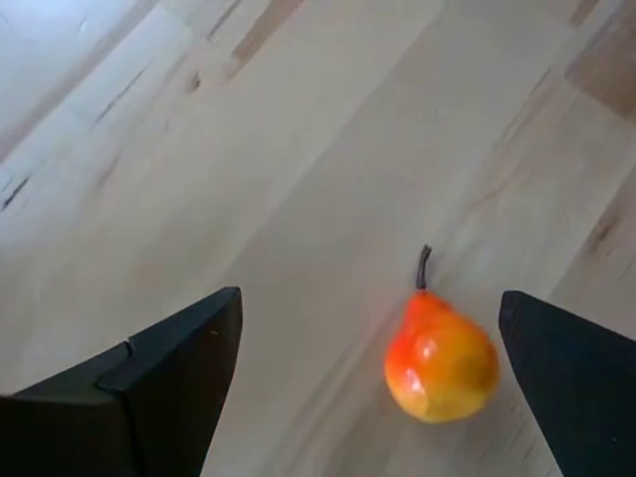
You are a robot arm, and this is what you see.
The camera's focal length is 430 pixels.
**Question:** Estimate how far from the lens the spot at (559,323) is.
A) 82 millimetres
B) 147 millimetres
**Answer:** A)

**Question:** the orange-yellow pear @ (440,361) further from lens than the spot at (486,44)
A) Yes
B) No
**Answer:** B)

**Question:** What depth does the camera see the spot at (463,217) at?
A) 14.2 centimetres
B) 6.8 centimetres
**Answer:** A)

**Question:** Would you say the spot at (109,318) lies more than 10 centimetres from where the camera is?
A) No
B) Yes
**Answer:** B)

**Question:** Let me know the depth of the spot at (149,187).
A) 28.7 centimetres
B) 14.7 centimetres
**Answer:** B)

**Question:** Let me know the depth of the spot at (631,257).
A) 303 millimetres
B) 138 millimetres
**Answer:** B)

